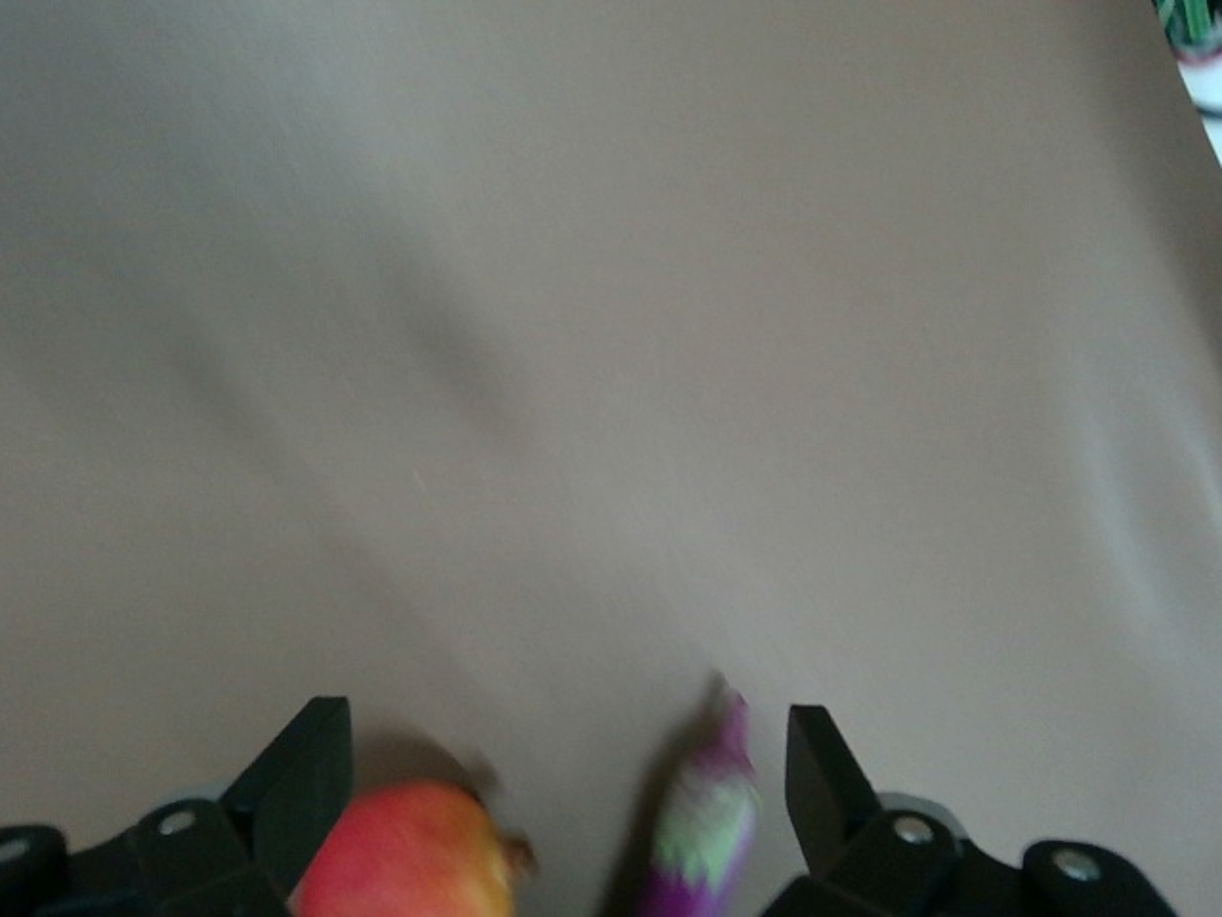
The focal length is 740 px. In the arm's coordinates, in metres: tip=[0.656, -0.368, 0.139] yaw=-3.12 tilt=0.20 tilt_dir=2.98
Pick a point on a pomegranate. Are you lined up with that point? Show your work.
Pomegranate: at (411, 854)
Going straight down, the gripper lands at: (524, 577)
Gap right in the image ≈ -0.047 m
Gap up in the image ≈ -0.081 m
Image right, in the arm's axes = (cos(yaw), sin(yaw)) = (cos(-3.12), sin(-3.12)) = (-1.000, -0.022)
Image up, in the arm's axes = (-sin(yaw), cos(yaw)) = (0.022, -1.000)
Move = gap right × image right + gap up × image up = -0.047 × (-1.000, -0.022) + (-0.081) × (0.022, -1.000) = (0.045, 0.082) m
Goal = tip + move = (0.656, -0.368) + (0.045, 0.082) = (0.701, -0.286) m
Length of the move = √(0.045² + 0.082²) = 0.094 m
Lined up (within 0.02 m)? 0.094 ≥ 0.02, so no
